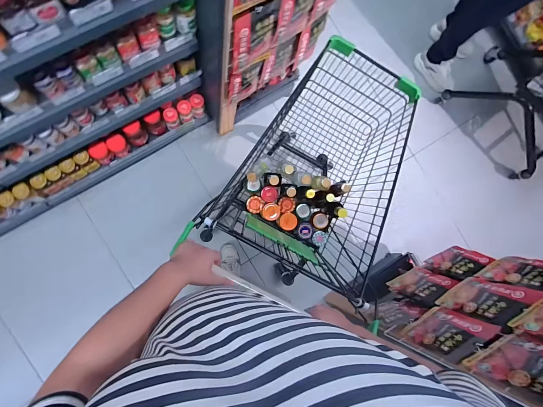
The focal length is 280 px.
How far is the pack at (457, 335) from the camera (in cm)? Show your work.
Endpoints: (401, 337), (500, 329)
True size ≈ 27.8 cm
Apparent size = √((500 − 401)² + (337 − 329)²) = 99 px
Depth = focal length × true size / apparent size = 280 × 27.8 / 99 = 78.6 cm
